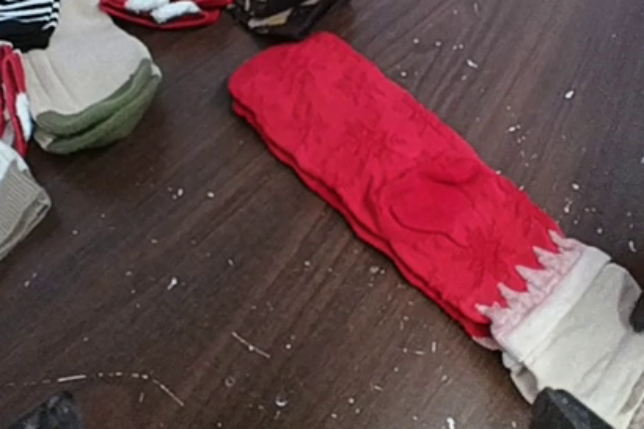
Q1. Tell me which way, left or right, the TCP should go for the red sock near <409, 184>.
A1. Right

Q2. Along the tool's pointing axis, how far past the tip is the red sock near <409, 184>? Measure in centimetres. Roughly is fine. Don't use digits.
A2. Sixteen centimetres

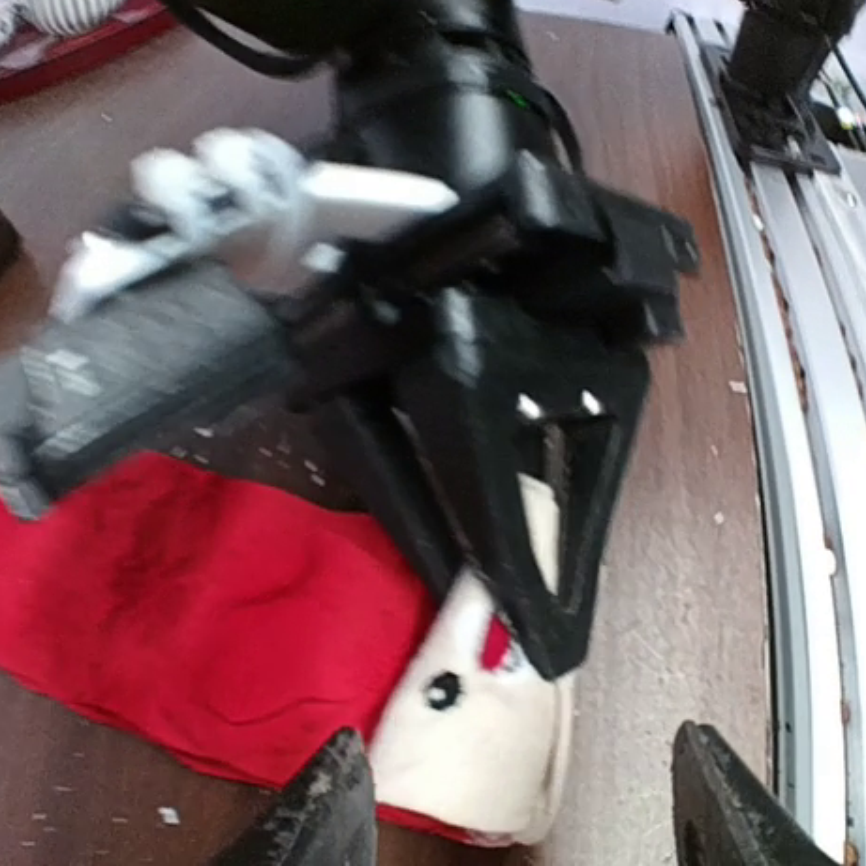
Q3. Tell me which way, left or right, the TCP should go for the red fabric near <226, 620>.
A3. Left

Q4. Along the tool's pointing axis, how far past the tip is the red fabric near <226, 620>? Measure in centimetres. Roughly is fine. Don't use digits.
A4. Five centimetres

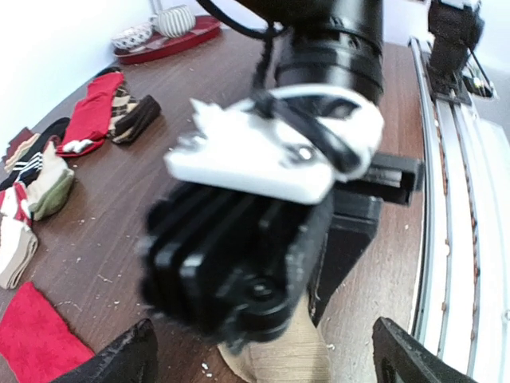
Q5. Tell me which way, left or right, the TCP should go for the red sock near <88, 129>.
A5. Left

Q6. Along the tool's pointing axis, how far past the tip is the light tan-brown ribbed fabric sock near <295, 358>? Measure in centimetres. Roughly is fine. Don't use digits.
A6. One centimetre

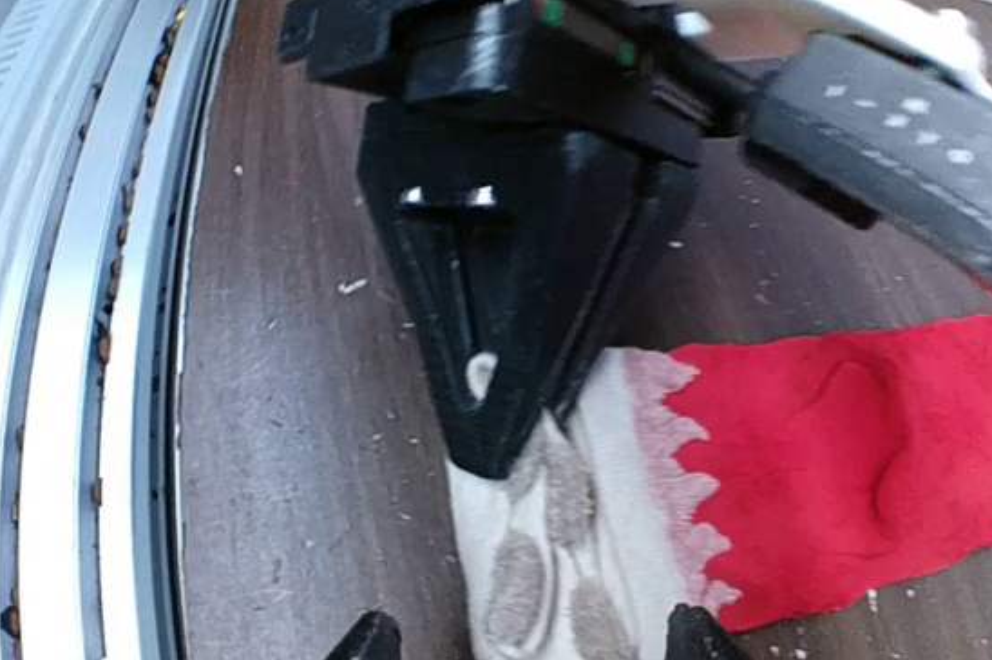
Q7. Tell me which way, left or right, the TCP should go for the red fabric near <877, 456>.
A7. Right

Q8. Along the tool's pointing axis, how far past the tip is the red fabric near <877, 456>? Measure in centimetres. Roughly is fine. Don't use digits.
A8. Seven centimetres

